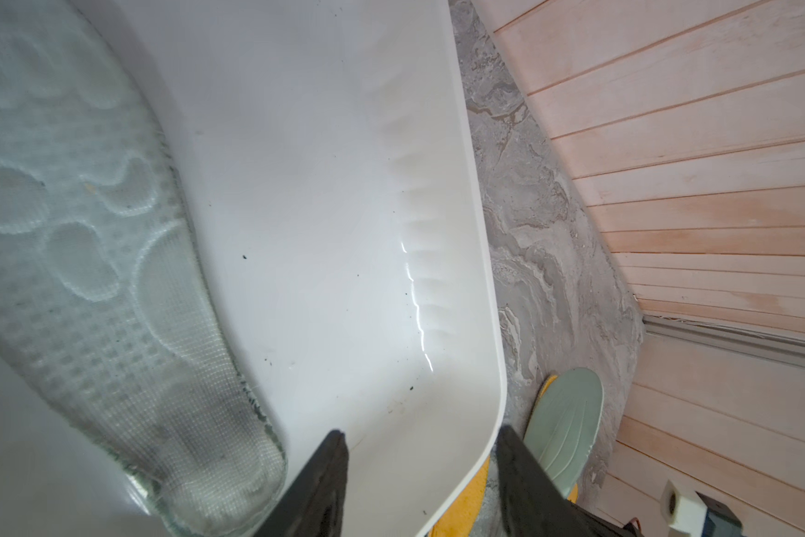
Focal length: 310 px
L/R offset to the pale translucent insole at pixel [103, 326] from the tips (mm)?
Left: 143 mm.
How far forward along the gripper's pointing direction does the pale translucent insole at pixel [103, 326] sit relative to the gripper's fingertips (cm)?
5 cm.
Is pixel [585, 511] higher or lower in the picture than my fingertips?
Lower.
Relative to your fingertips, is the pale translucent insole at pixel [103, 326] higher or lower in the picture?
Higher.
